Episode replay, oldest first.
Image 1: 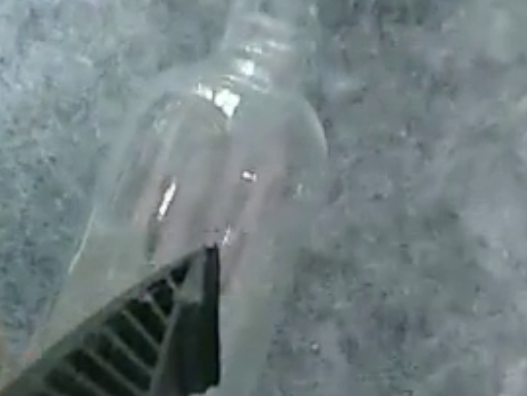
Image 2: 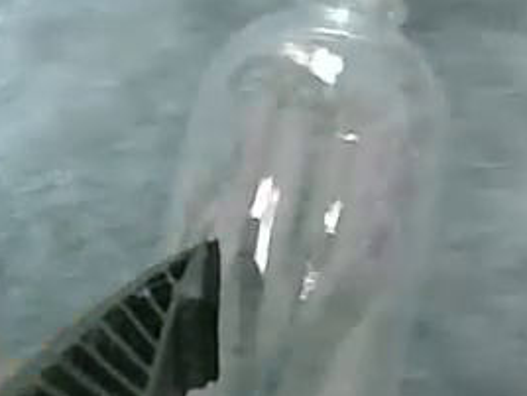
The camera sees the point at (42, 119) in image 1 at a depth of 21.2 cm.
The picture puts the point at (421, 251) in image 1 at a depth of 19.6 cm.
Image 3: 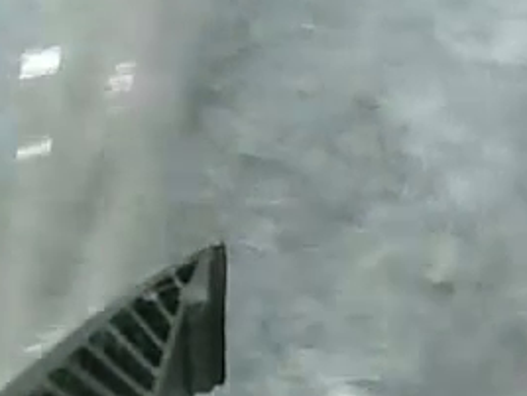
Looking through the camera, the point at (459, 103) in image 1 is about 20.3 cm away.
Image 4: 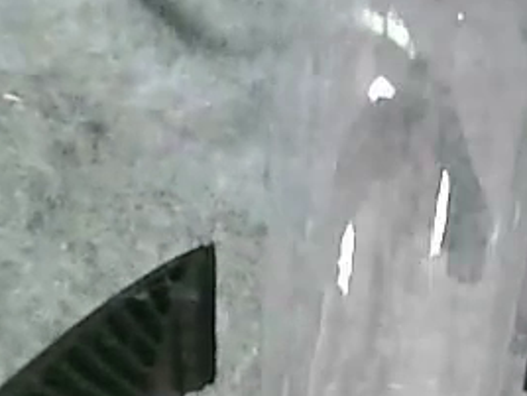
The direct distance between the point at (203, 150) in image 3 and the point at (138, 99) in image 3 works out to 1.9 cm.
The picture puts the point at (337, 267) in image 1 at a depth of 19.7 cm.
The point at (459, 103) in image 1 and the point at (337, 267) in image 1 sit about 4.7 cm from each other.
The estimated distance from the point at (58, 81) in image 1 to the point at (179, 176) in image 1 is 4.0 cm.
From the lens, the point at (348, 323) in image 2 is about 16.4 cm away.
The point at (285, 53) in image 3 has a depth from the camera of 20.3 cm.
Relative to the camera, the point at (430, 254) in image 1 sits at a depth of 19.6 cm.
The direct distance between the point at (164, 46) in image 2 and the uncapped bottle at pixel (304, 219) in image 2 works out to 4.5 cm.
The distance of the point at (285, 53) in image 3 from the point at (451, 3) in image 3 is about 4.0 cm.
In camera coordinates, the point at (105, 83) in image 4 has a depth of 16.4 cm.
